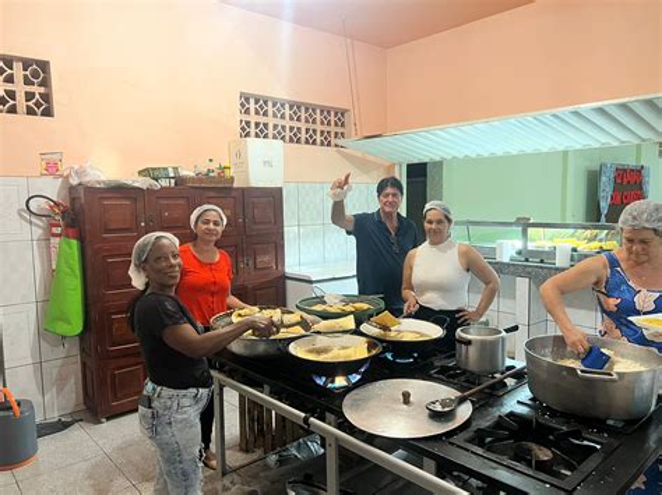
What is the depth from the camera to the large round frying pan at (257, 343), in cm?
175.2
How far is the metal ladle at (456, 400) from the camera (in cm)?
133.2
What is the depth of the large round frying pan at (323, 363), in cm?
163.7
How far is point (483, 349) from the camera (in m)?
1.588
